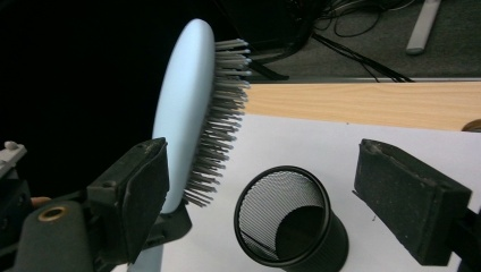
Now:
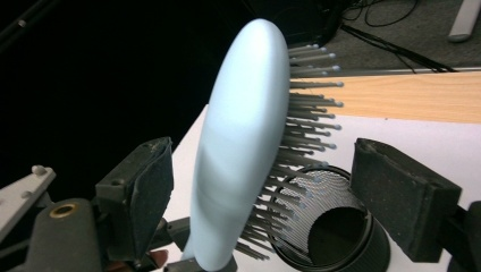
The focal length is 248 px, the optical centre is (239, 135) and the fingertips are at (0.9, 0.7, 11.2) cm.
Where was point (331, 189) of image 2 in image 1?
[296, 189]
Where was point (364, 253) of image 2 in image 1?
[322, 246]
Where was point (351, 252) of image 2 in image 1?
[311, 245]
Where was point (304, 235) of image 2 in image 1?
[272, 233]
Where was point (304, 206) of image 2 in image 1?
[272, 206]
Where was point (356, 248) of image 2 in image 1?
[315, 242]
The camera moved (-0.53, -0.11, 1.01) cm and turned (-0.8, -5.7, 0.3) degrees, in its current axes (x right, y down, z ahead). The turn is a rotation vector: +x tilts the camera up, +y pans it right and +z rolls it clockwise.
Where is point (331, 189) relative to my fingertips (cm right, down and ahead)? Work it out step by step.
In image 1: (296, 189)
Lens distortion: small
Corrected for the turn = (296, 189) rotated by (0.8, 5.7, -0.3) degrees = (323, 186)
Shift in x = 323 - 331 = -8 px, too small to triangulate
Depth by eye ~ 24.6 cm
Right of the camera = (x - centre x) * depth / focal length = (331 - 239) * 24.6 / 248 = 9.1 cm
Down from the camera = (y - centre y) * depth / focal length = (189 - 135) * 24.6 / 248 = 5.4 cm
From the fingertips = (right, down, depth) - fingertips = (9.1, 5.4, 24.6) - (0.9, 0.7, 11.2) = (8.2, 4.7, 13.4) cm
Is that point where the fingertips would close? no
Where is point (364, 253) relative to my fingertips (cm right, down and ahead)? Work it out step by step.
In image 1: (322, 246)
Lens distortion: small
Corrected for the turn = (322, 246) rotated by (0.8, 5.7, -0.3) degrees = (350, 246)
Shift in x = 350 - 364 = -14 px
Pixels from centre = 350 - 239 = 111 px
Depth = (focal length * move right - pixels from centre * move ahead) / shift = (248 * (-0.53) - 111 * 1.01) / (-14) = (-131.44 - 112.11) / (-14) = -243.55 / (-14) = 17.4 cm
Right of the camera ~ 8.9 cm
Down from the camera ~ 8.4 cm
From the fingertips = (right, down, depth) - fingertips = (8.9, 8.4, 17.4) - (0.9, 0.7, 11.2) = (8.0, 7.7, 6.2) cm
Is that point where the fingertips would close? no
